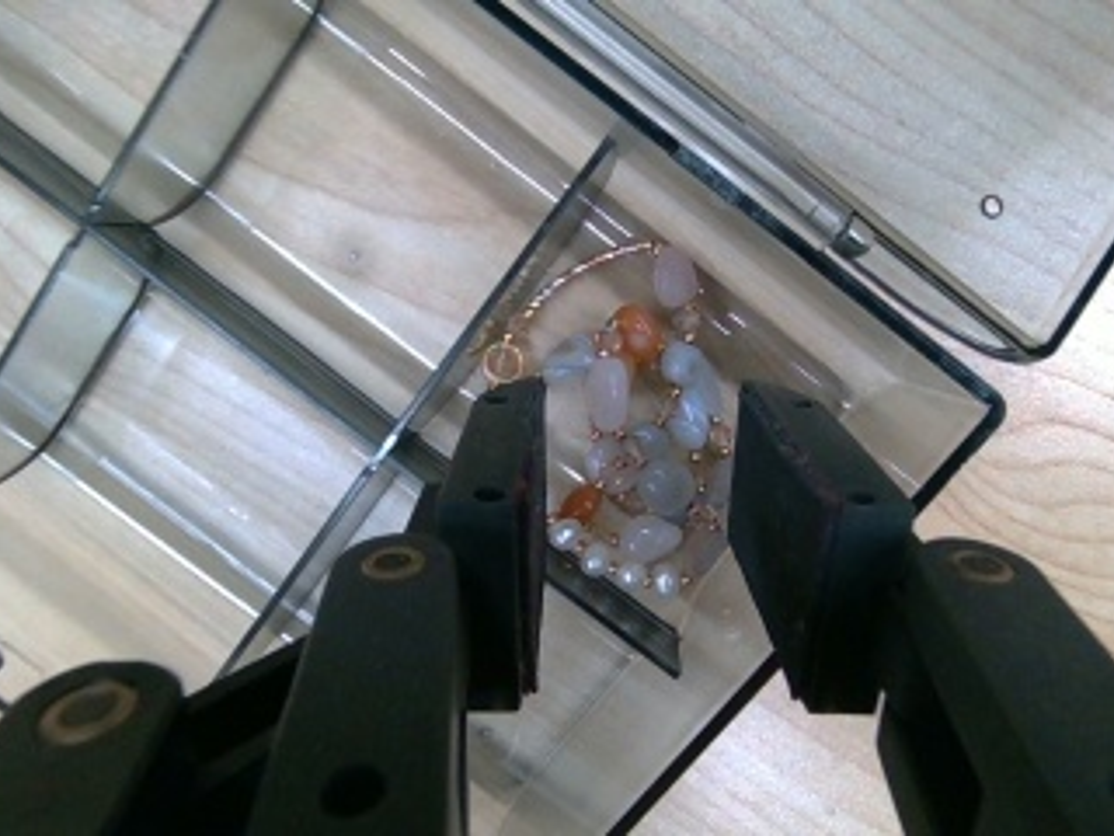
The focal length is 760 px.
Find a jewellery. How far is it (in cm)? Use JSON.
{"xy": [635, 520], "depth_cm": 14.4}
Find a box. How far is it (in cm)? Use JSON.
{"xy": [214, 217], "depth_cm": 14.2}
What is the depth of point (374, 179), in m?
0.14
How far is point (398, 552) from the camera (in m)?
0.07
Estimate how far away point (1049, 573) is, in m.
0.14
